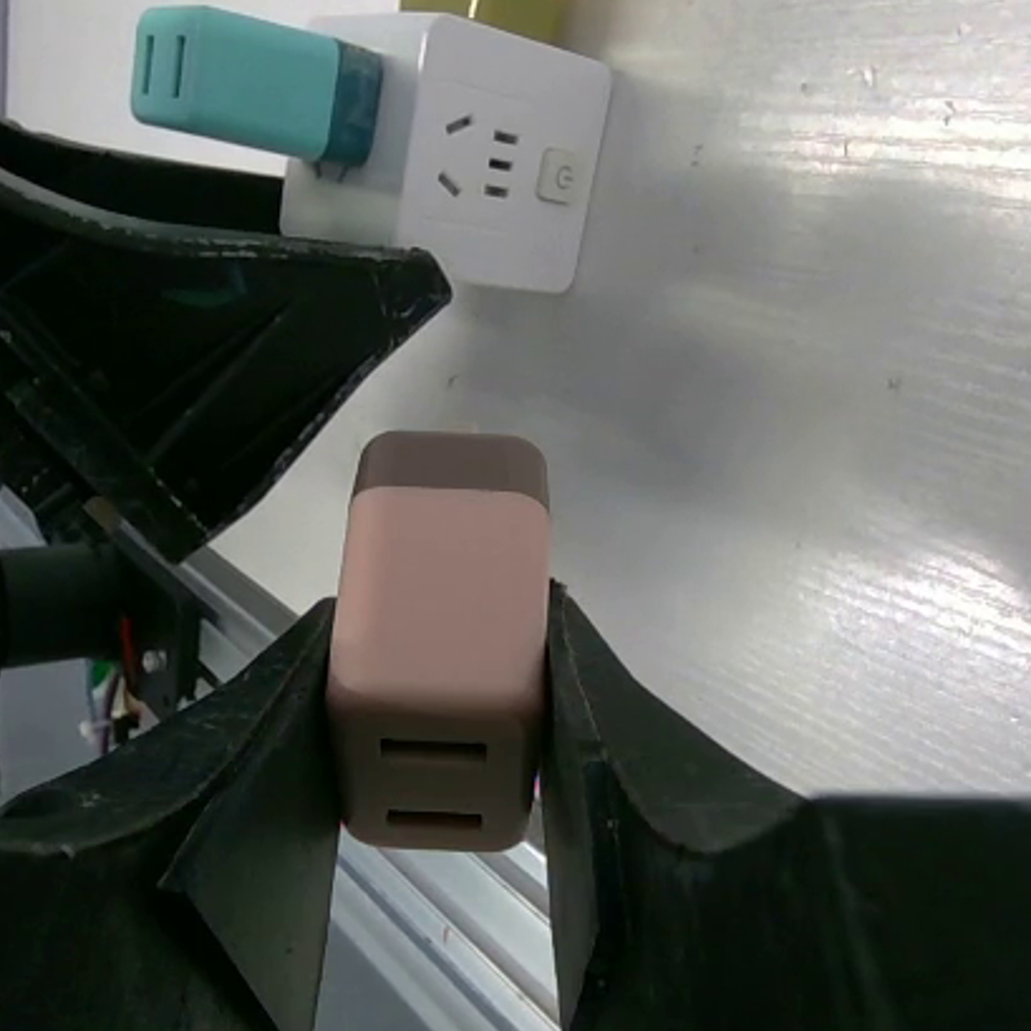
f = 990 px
length of the teal plug	5.5 centimetres
the teal plug width across	2.5 centimetres
